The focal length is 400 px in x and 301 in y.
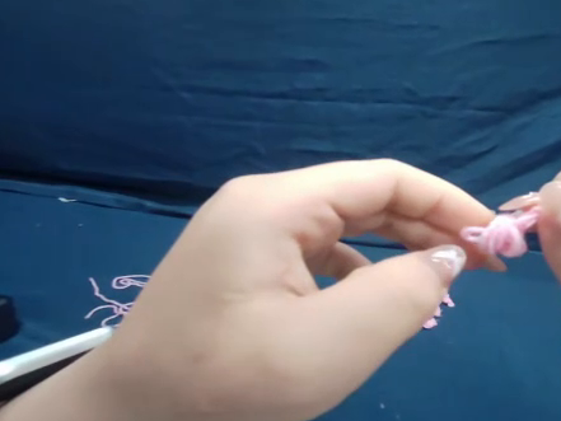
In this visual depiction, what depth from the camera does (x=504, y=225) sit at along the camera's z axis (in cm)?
9.6

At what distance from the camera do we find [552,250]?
91mm

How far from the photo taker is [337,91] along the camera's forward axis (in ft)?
2.089

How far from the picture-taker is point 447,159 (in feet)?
2.114

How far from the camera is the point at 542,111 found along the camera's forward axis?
1.878ft

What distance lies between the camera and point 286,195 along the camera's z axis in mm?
96

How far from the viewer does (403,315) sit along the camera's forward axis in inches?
2.99
